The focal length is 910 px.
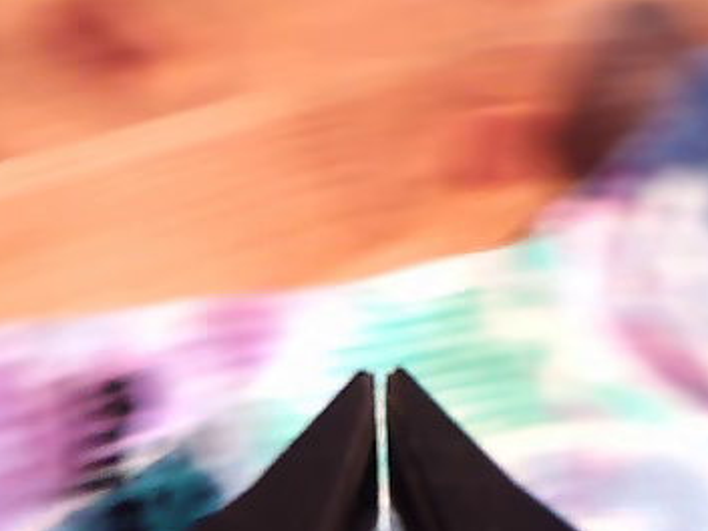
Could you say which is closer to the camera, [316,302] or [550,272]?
[316,302]

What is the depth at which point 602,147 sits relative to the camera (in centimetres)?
26.9

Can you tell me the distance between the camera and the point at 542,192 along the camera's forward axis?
25.0cm

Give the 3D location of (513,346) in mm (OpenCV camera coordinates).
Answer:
(40, 20, 227)

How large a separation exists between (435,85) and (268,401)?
102 mm

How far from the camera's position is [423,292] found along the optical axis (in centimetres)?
21.9

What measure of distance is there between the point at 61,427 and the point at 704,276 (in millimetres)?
188

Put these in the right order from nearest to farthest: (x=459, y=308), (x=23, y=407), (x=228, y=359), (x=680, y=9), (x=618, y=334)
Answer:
(x=23, y=407), (x=228, y=359), (x=459, y=308), (x=618, y=334), (x=680, y=9)

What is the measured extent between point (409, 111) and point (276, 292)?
2.63 inches

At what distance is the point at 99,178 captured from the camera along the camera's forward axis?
0.619 ft

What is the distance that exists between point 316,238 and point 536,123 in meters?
0.09

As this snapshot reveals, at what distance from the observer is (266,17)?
224 millimetres

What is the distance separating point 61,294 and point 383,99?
0.322ft

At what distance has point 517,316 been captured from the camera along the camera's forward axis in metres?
0.23

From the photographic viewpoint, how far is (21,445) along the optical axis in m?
0.17

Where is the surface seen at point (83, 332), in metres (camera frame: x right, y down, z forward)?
(-0.052, 0.013, 0.177)

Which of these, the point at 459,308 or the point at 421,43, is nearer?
the point at 459,308

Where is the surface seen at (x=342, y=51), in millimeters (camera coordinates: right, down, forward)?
(-3, -56, 232)

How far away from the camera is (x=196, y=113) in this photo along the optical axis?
0.672 feet

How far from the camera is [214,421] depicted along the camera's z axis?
18.4cm

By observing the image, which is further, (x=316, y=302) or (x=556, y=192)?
(x=556, y=192)

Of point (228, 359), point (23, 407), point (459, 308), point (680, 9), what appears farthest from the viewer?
point (680, 9)

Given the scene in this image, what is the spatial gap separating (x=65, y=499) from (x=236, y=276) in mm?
56
